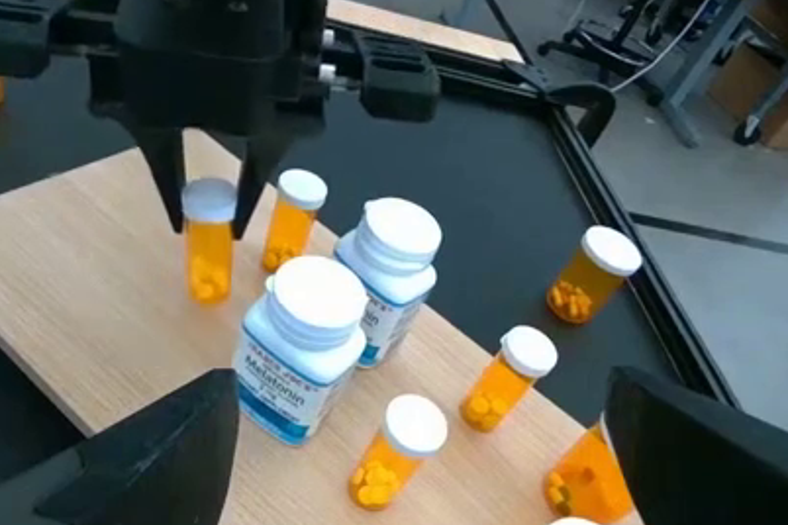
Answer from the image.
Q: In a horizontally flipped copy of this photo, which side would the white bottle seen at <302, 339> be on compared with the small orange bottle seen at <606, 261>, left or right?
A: right
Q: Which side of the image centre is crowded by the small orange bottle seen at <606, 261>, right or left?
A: right
